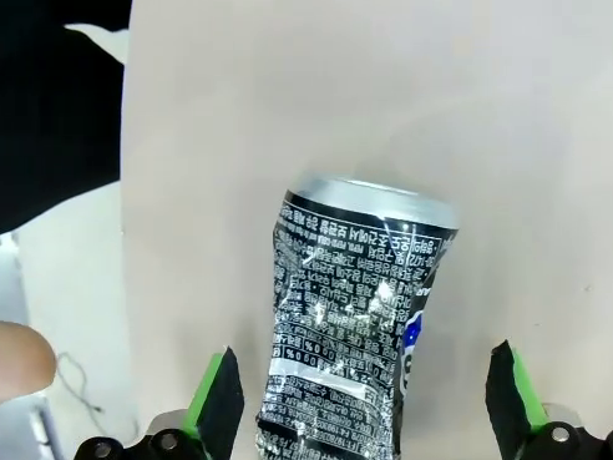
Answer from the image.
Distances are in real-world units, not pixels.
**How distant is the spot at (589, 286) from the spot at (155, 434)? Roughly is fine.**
Roughly 0.15 m.

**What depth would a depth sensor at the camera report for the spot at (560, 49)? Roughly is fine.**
Roughly 0.13 m.

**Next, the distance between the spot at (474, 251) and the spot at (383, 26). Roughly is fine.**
Roughly 0.08 m.

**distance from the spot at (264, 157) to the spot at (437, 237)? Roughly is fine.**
Roughly 0.07 m.

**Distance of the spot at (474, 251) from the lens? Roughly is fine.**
Roughly 0.15 m.

